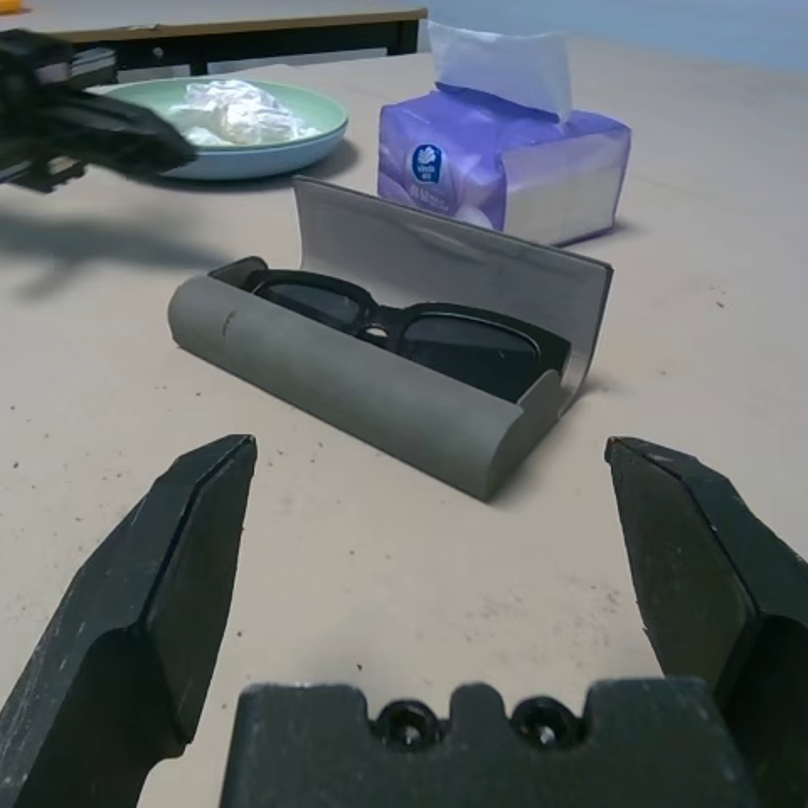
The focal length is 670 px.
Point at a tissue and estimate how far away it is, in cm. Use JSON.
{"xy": [494, 150], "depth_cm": 35.1}
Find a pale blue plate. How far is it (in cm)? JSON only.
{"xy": [280, 159], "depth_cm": 44.3}
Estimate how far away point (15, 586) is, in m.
0.174
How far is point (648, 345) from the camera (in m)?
0.294
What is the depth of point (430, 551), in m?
0.193
